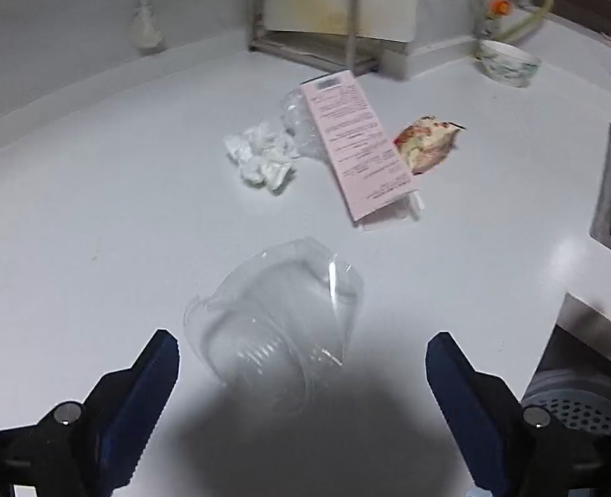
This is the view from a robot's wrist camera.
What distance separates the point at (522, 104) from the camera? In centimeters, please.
Looks like 52.8 centimeters.
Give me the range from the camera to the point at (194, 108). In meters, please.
That's 0.444 meters.
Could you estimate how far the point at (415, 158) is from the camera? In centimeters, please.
The depth is 35.7 centimeters.
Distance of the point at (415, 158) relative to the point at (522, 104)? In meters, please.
Best guess: 0.333 meters.
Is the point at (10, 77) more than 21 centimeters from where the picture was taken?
yes
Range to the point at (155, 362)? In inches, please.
Depth: 3.7 inches.
